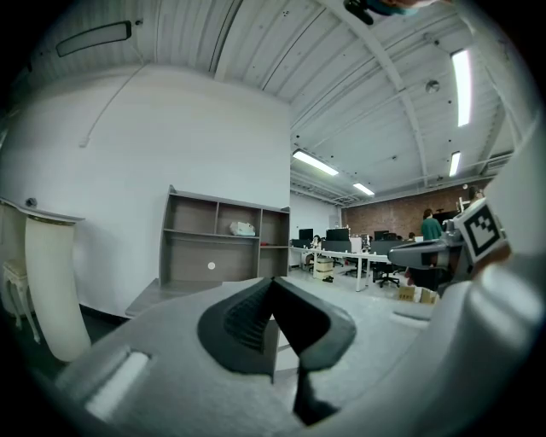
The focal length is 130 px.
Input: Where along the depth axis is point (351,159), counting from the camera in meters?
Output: About 2.61 metres from the camera.
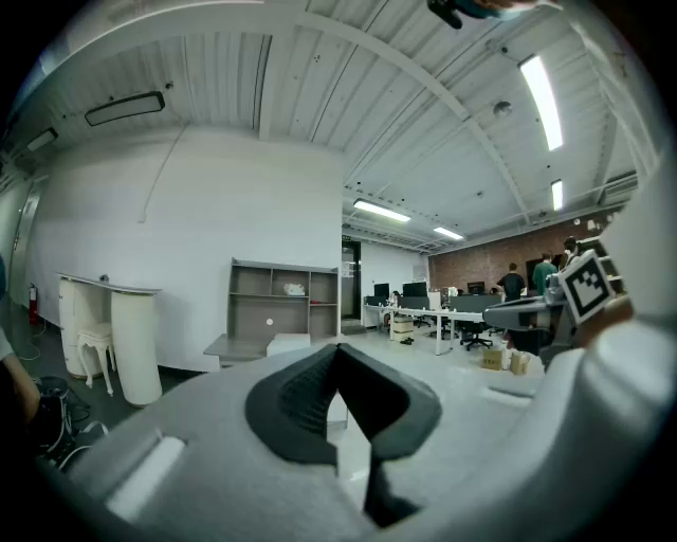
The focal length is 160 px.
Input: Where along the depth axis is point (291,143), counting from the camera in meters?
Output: About 1.52 metres from the camera.
